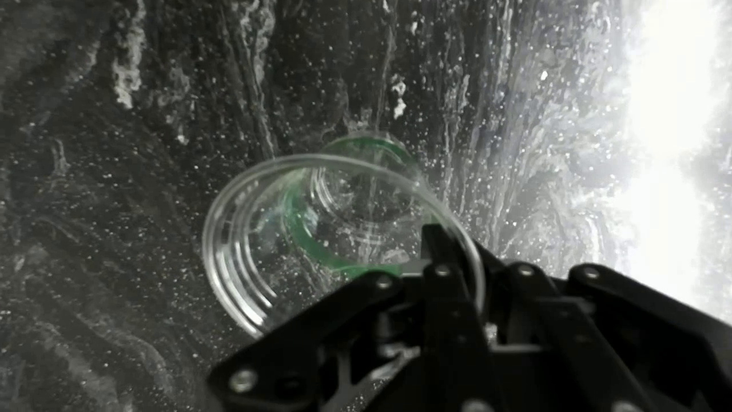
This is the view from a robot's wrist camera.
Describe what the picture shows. A black gripper is at a clear plastic cup with a green marking, over a dark, marbled surface with white streaks and specks.
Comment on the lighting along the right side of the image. bright, overexposed glare
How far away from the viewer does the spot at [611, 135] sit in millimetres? 193 mm
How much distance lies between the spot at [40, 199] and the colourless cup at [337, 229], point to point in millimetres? 169 mm
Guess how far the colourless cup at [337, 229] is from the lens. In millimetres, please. 231 mm
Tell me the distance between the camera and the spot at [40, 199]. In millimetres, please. 237 mm
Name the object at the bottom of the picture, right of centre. black robot gripper
